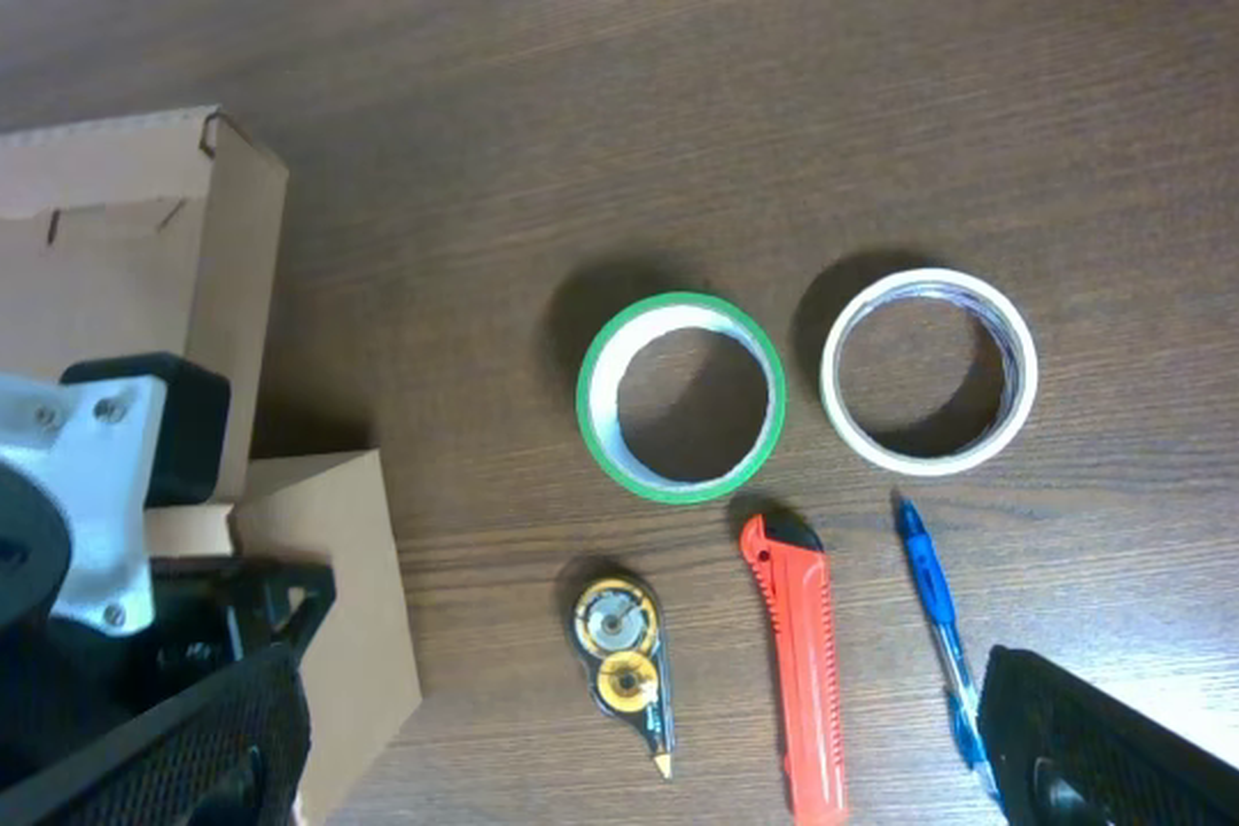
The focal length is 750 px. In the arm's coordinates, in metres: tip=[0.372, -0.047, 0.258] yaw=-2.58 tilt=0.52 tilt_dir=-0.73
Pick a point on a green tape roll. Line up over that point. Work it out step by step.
Green tape roll: pixel (680, 310)
Going straight down, the gripper lands at: (737, 520)
Offset right in the image ≈ -0.023 m
Offset up in the image ≈ 0.093 m
Image right, in the arm's axes = (cos(yaw), sin(yaw)) = (cos(-2.58), sin(-2.58)) = (-0.846, -0.533)
Image up, in the arm's axes = (-sin(yaw), cos(yaw)) = (0.533, -0.846)
Move = offset right × image right + offset up × image up = -0.023 × (-0.846, -0.533) + 0.093 × (0.533, -0.846) = (0.069, -0.066) m
Target = tip + move = (0.372, -0.047) + (0.069, -0.066) = (0.441, -0.113) m
Distance to move = √(0.069² + (-0.066)²) = 0.095 m
Lined up before the move (within 0.02 m)? 0.095 ≥ 0.02, so no
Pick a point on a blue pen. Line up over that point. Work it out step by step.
Blue pen: pixel (928, 574)
Going straight down, the gripper lands at: (737, 520)
Offset right in the image ≈ 0.085 m
Offset up in the image ≈ -0.022 m
Image right, in the arm's axes = (cos(yaw), sin(yaw)) = (cos(-2.58), sin(-2.58)) = (-0.846, -0.533)
Image up, in the arm's axes = (-sin(yaw), cos(yaw)) = (0.533, -0.846)
Move = offset right × image right + offset up × image up = 0.085 × (-0.846, -0.533) + (-0.022) × (0.533, -0.846) = (-0.084, -0.027) m
Target = tip + move = (0.372, -0.047) + (-0.084, -0.027) = (0.288, -0.074) m
Distance to move = √((-0.084)² + (-0.027)²) = 0.088 m
Lined up before the move (within 0.02 m)? 0.088 ≥ 0.02, so no
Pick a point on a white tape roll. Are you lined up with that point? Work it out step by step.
White tape roll: pixel (944, 285)
Going straight down, the gripper lands at: (737, 520)
Offset right in the image ≈ 0.092 m
Offset up in the image ≈ 0.107 m
Image right, in the arm's axes = (cos(yaw), sin(yaw)) = (cos(-2.58), sin(-2.58)) = (-0.846, -0.533)
Image up, in the arm's axes = (-sin(yaw), cos(yaw)) = (0.533, -0.846)
Move = offset right × image right + offset up × image up = 0.092 × (-0.846, -0.533) + 0.107 × (0.533, -0.846) = (-0.021, -0.140) m
Target = tip + move = (0.372, -0.047) + (-0.021, -0.140) = (0.351, -0.187) m
Distance to move = √((-0.021)² + (-0.140)²) = 0.142 m
Lined up (within 0.02 m)? 0.142 ≥ 0.02, so no
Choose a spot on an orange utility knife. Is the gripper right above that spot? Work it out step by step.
Orange utility knife: pixel (781, 547)
Going straight down, the gripper lands at: (737, 520)
Offset right in the image ≈ 0.021 m
Offset up in the image ≈ -0.011 m
Image right, in the arm's axes = (cos(yaw), sin(yaw)) = (cos(-2.58), sin(-2.58)) = (-0.846, -0.533)
Image up, in the arm's axes = (-sin(yaw), cos(yaw)) = (0.533, -0.846)
Move = offset right × image right + offset up × image up = 0.021 × (-0.846, -0.533) + (-0.011) × (0.533, -0.846) = (-0.024, -0.002) m
Target = tip + move = (0.372, -0.047) + (-0.024, -0.002) = (0.348, -0.049) m
Distance to move = √((-0.024)² + (-0.002)²) = 0.024 m
Lined up (within 0.02 m)? 0.024 ≥ 0.02, so no
